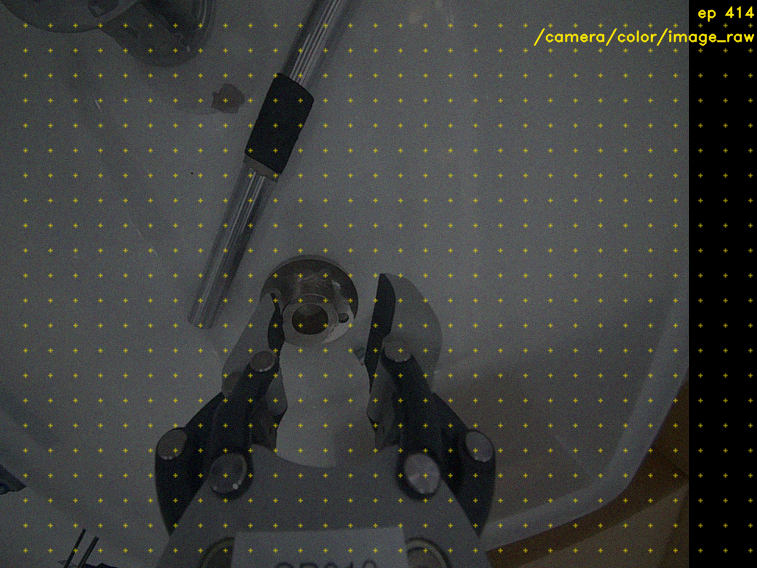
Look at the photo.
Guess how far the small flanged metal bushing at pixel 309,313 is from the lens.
14 cm
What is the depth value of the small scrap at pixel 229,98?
11 cm
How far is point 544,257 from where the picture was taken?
16 cm
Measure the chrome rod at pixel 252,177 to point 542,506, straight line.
21 cm
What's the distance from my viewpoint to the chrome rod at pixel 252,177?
12 cm
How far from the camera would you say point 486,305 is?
17 cm
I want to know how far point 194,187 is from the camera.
13 cm
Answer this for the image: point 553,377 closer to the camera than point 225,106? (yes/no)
no
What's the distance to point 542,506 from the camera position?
12 cm
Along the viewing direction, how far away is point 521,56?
12 cm
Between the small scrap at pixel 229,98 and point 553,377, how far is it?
25 cm
